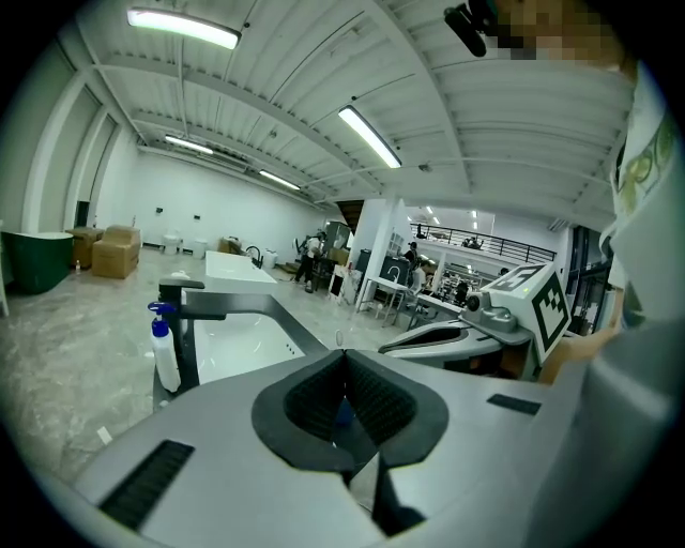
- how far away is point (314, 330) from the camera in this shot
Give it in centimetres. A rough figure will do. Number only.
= 223
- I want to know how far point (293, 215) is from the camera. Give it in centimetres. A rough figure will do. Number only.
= 516
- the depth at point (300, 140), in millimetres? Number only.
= 2579
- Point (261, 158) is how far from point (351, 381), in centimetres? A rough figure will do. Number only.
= 458
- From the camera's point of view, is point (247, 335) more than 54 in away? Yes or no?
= No.
